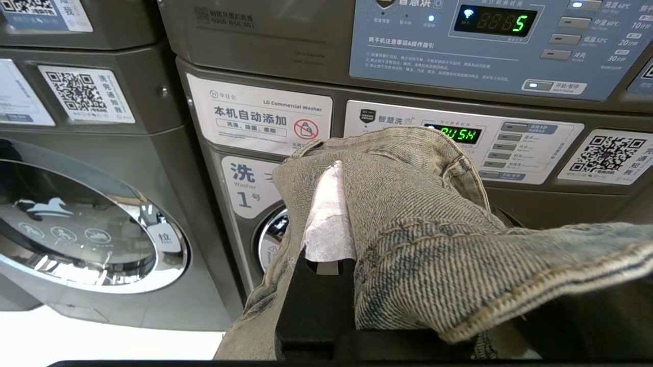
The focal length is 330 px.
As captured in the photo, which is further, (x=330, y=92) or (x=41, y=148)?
(x=41, y=148)

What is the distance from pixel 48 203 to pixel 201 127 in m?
0.435

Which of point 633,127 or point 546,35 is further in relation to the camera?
point 633,127

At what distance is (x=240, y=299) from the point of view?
98.4cm

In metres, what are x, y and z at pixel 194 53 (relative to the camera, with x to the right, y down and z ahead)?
(-0.154, -0.150, 0.383)

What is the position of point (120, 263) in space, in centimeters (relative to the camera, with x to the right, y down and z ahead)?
(-51.3, 19.8, 81.9)

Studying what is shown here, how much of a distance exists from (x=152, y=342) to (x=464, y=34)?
49.42 inches

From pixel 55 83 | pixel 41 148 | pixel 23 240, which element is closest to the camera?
pixel 55 83

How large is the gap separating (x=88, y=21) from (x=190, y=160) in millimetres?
246

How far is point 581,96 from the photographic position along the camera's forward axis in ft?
1.175

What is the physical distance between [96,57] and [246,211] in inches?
12.01

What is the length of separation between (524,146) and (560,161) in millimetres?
62

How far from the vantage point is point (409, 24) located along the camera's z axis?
1.053 feet

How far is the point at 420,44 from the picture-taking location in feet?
1.093

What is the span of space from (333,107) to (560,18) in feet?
0.773

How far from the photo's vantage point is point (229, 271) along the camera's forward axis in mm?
861

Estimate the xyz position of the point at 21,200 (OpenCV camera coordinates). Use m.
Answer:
(-0.612, 0.033, 0.660)

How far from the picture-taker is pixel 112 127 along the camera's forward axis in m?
0.498

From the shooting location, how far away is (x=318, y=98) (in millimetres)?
395

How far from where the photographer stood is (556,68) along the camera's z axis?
1.107ft

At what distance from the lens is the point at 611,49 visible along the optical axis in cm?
32.1

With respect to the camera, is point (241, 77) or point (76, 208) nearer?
point (241, 77)

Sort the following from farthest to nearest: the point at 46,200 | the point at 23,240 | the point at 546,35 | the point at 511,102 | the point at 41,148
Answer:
the point at 23,240 → the point at 46,200 → the point at 41,148 → the point at 511,102 → the point at 546,35
